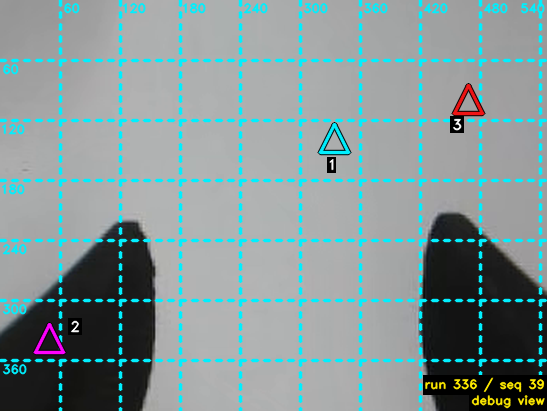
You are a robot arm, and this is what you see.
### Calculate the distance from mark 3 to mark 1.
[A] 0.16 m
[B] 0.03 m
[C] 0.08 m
C

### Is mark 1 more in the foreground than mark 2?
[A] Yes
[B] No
B

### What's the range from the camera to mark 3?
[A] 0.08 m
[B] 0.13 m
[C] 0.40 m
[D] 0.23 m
C

